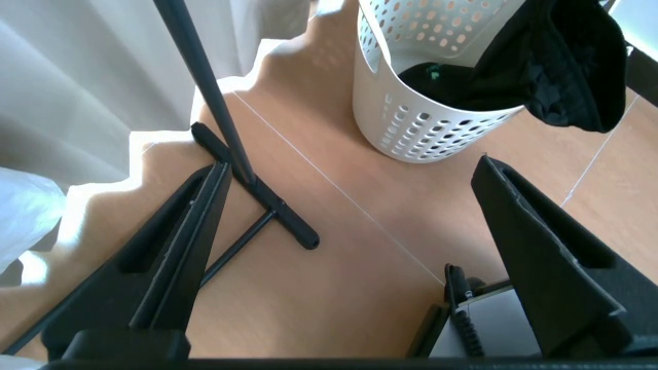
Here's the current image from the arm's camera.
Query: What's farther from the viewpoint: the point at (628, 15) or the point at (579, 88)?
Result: The point at (628, 15), by depth.
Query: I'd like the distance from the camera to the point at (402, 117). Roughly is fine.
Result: Depth: 602 mm.
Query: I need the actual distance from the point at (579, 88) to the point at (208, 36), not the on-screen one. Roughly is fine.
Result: I get 672 mm.
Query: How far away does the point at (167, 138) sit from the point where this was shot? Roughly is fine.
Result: That's 814 mm.
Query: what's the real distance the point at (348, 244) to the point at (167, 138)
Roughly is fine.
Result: Roughly 504 mm.
